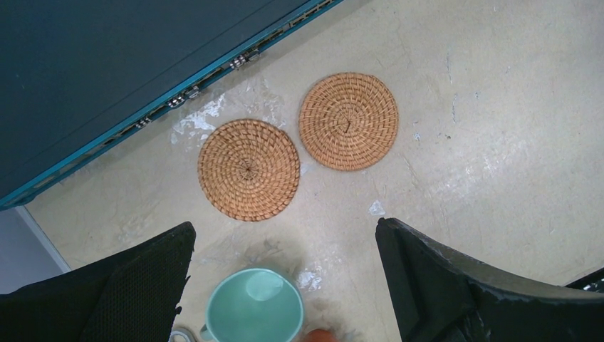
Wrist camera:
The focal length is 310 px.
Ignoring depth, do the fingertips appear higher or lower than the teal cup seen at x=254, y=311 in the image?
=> In the image, the fingertips appear higher than the teal cup seen at x=254, y=311.
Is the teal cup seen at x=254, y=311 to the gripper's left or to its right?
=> To reach the teal cup seen at x=254, y=311, the hand has to go left.
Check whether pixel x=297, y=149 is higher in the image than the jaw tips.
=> Yes.
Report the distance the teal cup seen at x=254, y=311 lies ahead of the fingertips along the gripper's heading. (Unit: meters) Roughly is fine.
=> The forward offset of the teal cup seen at x=254, y=311 from the gripper's fingertips along the tool axis is 0.03 meters.
